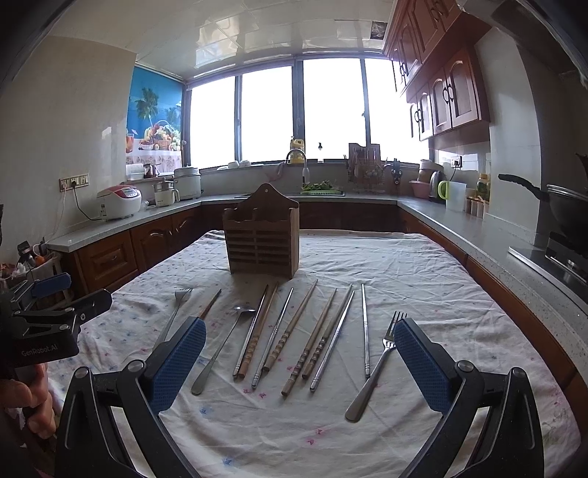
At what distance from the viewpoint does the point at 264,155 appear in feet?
7.076

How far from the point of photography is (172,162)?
2.057 metres

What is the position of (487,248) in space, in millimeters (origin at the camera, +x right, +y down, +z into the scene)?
(480, -10, 427)

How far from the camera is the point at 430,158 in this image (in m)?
1.785

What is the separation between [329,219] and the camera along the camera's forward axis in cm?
147.5

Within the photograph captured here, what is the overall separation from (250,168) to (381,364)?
209.5 centimetres

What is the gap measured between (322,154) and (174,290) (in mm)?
1961

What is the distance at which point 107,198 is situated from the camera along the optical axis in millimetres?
1006

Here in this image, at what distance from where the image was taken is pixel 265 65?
1.774m

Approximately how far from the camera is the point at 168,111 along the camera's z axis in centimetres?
180.1

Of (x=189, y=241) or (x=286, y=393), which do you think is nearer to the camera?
(x=286, y=393)

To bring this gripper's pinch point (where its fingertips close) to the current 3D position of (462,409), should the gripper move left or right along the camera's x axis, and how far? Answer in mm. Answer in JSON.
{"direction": "right", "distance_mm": 47}

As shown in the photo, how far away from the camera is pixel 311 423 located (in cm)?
16.2

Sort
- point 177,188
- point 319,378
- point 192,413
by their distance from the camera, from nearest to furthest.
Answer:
point 192,413
point 319,378
point 177,188

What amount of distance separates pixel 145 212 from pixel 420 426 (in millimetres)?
1633

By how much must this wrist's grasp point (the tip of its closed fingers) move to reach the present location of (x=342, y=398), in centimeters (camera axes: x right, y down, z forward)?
(4.2, 10.8, 5.9)

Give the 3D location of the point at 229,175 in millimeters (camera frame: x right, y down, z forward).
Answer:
(-688, -759, 2088)

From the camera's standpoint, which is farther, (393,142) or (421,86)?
(393,142)

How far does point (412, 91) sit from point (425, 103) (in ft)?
0.633

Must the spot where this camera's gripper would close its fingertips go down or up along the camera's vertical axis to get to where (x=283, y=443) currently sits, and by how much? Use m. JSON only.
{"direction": "down", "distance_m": 0.125}

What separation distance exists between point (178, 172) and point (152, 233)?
2.932ft

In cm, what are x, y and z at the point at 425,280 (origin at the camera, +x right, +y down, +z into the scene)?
(25.8, 5.8, 40.9)

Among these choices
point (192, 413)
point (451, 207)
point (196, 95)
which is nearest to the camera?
point (192, 413)

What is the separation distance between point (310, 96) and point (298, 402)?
2.395 metres

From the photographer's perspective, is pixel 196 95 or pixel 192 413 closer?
pixel 192 413

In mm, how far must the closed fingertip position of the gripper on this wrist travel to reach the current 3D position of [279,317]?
209

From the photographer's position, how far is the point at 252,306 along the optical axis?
354mm
